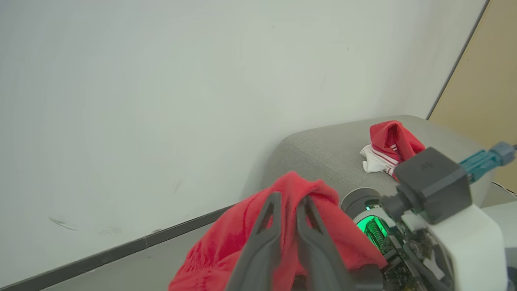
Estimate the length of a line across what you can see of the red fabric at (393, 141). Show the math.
Actual size: about 7.3 cm
Edge pixels: (382, 153), (406, 129)
Apparent size = sqrt((406 - 382)^2 + (153 - 129)^2) = 34 px
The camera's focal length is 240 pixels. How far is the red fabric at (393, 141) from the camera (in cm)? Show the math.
Depth = focal length * actual size / apparent size = 240 * 7.3 / 34 = 51.5 cm
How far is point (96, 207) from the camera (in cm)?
50.4
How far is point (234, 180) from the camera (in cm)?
75.1
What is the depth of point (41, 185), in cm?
41.2
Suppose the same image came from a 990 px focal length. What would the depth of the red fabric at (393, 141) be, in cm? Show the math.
Depth = focal length * actual size / apparent size = 990 * 7.3 / 34 = 212.6 cm
